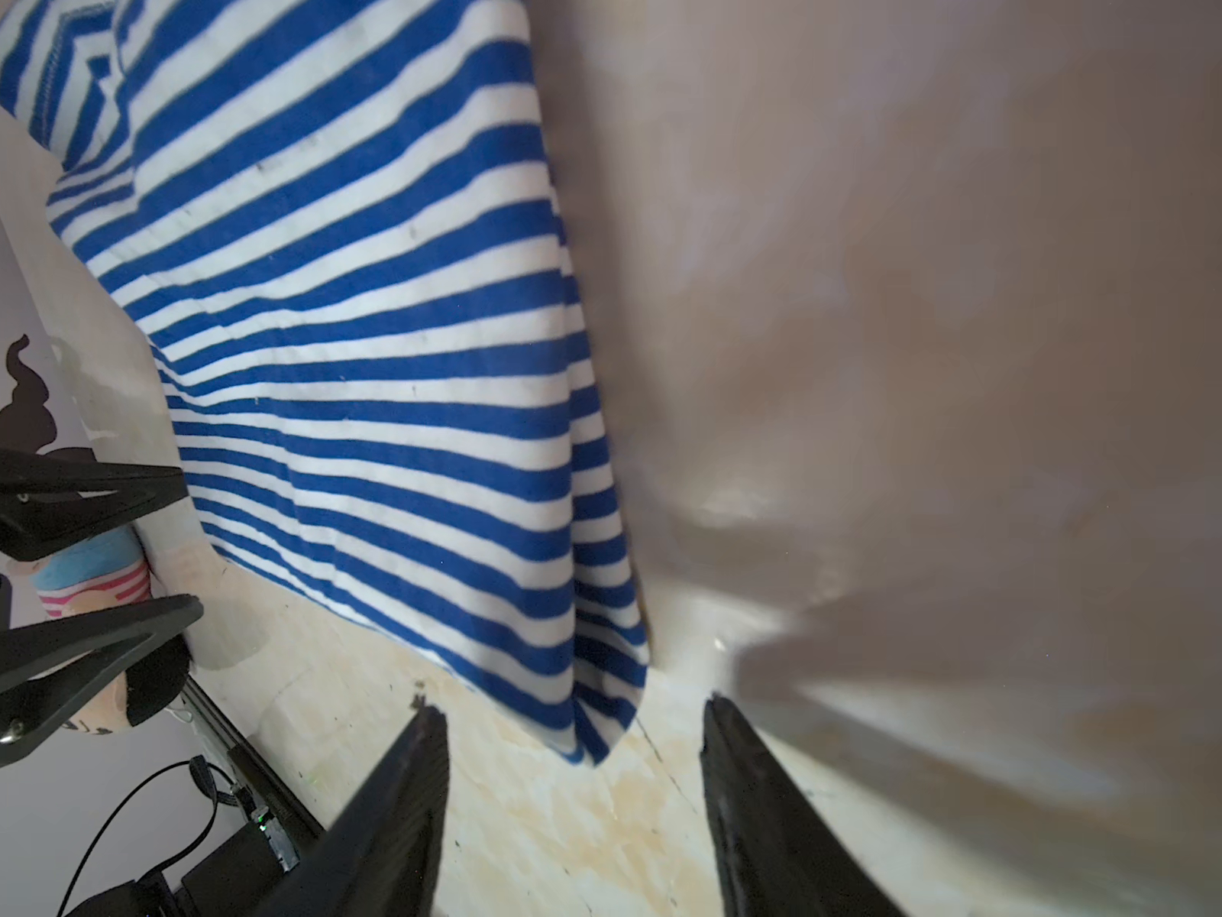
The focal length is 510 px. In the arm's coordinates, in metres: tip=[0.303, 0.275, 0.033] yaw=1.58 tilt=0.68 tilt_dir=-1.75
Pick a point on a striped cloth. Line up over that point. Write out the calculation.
Striped cloth: pixel (300, 199)
Spot straight below the gripper: (630, 685)
Offset right in the image ≈ -0.060 m
Offset up in the image ≈ 0.088 m
Image right, in the arm's axes = (cos(yaw), sin(yaw)) = (cos(1.58), sin(1.58)) = (-0.009, 1.000)
Image up, in the arm's axes = (-sin(yaw), cos(yaw)) = (-1.000, -0.009)
Move = offset right × image right + offset up × image up = -0.060 × (-0.009, 1.000) + 0.088 × (-1.000, -0.009) = (-0.087, -0.061) m
New position = tip + move = (0.303, 0.275) + (-0.087, -0.061) = (0.216, 0.214) m
Length of the move = √((-0.087)² + (-0.061)²) = 0.106 m
Lined up already (within 0.02 m)? 0.106 ≥ 0.02, so no
